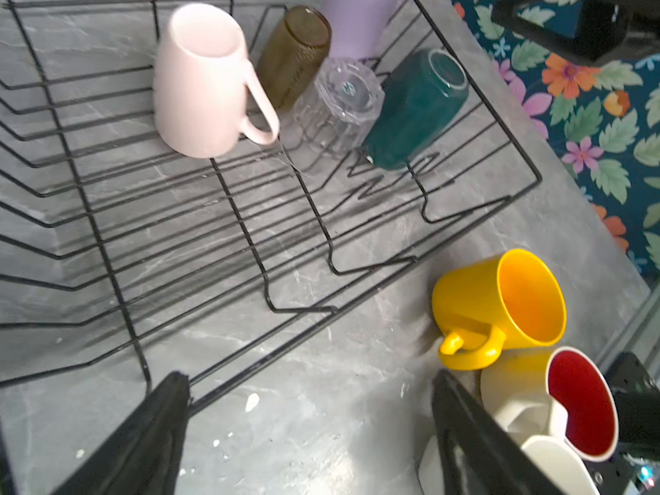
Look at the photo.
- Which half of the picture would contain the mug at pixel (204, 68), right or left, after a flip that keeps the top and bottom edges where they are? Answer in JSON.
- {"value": "right"}
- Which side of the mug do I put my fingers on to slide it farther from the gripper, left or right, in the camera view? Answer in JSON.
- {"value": "right"}
